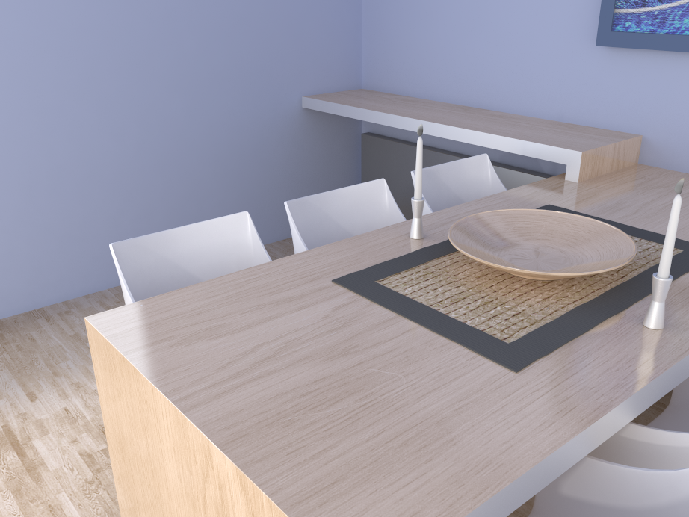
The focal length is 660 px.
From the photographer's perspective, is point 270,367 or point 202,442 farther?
point 270,367

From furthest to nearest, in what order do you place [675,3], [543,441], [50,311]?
[50,311] > [675,3] > [543,441]

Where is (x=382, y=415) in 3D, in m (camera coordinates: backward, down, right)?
(-1.20, 0.28, 0.07)

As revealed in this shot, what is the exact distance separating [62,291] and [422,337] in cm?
239

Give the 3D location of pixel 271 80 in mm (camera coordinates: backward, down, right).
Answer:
(-3681, -985, -402)

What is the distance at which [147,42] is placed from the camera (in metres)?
3.19

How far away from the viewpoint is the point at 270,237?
3.99 m

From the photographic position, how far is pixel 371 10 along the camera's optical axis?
3.88 meters

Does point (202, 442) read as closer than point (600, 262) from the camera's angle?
Yes

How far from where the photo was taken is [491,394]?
1255mm

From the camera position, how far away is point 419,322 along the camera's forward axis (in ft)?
4.99

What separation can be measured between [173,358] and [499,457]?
27.3 inches

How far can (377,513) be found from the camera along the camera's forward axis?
3.20 feet

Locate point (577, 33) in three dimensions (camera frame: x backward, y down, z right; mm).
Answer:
(-2921, -992, 1029)

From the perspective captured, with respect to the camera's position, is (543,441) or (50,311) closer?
(543,441)

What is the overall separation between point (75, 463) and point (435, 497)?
1580mm

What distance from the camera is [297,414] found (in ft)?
3.95

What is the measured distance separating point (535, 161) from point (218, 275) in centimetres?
186

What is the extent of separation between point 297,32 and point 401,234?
207 cm

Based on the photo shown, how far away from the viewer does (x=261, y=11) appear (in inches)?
139

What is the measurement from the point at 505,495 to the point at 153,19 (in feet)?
9.41

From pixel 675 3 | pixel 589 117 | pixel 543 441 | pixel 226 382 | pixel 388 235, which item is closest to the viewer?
pixel 543 441

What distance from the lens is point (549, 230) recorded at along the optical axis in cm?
195
